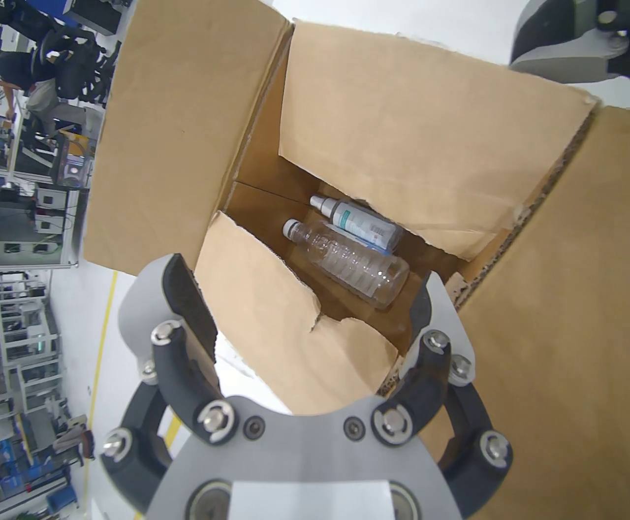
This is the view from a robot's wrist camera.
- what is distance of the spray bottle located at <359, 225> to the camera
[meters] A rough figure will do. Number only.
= 0.30
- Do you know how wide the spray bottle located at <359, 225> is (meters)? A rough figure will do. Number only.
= 0.04
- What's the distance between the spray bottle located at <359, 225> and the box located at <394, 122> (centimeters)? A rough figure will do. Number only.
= 13
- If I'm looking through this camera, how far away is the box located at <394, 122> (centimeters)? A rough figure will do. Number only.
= 18
